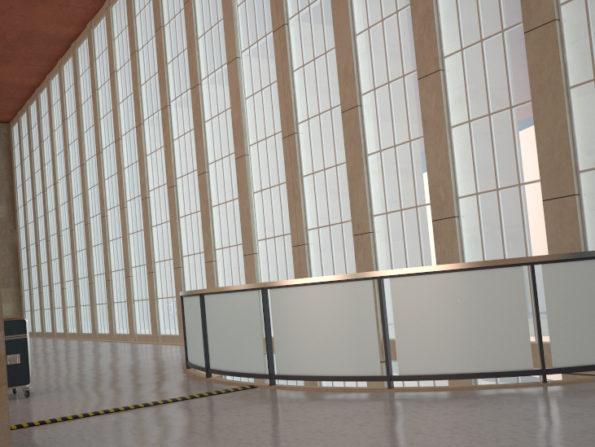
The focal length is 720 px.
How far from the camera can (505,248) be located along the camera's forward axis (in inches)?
618

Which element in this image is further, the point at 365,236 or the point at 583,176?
the point at 365,236

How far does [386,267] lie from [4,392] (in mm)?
12667

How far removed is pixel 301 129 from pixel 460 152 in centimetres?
697

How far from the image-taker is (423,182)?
17.9m

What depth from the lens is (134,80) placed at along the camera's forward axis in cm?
3468

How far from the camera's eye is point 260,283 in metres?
12.2

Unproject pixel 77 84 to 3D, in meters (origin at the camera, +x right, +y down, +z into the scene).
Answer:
(-12.94, -8.19, 42.88)

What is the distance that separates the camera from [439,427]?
768 centimetres

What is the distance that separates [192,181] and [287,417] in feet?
70.4

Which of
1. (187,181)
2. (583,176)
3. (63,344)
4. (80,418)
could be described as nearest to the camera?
(80,418)

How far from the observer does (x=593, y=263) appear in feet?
32.5

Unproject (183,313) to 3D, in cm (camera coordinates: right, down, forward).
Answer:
(-259, 204, 1636)

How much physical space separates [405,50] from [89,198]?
2818 cm

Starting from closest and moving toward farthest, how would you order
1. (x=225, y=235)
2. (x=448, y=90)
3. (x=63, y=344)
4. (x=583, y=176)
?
1. (x=583, y=176)
2. (x=448, y=90)
3. (x=225, y=235)
4. (x=63, y=344)

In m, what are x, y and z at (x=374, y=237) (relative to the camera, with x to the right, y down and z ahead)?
(2.08, 0.38, 19.57)

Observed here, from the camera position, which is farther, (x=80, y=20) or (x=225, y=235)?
(x=80, y=20)

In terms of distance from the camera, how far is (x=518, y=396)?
904 cm

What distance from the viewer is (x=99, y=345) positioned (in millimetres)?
29442

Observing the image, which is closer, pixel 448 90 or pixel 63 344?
pixel 448 90

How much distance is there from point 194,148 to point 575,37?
1809 cm

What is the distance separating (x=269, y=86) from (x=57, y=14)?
2017 cm

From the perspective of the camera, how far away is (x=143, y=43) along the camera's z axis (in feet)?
111
